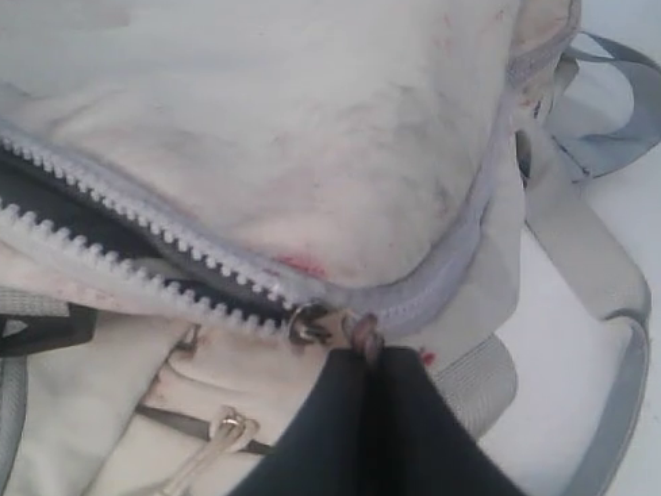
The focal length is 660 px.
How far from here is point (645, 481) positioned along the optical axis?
1.125ft

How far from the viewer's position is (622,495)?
0.335 meters

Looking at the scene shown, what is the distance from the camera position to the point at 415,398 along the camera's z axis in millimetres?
97

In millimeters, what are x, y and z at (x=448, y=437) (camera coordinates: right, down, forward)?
(15, 24, 87)

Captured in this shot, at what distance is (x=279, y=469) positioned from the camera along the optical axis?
7.9 centimetres

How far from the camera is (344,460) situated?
0.269 ft

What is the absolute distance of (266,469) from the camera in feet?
0.260

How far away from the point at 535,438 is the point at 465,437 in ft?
0.908

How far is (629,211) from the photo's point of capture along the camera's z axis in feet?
1.524

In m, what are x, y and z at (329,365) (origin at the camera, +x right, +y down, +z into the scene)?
(0.000, 0.019, 0.106)

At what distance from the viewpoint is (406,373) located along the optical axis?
0.341 feet

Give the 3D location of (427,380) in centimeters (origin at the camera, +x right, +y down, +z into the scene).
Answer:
(1.5, 2.0, 10.3)

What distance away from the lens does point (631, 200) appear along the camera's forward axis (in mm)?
472
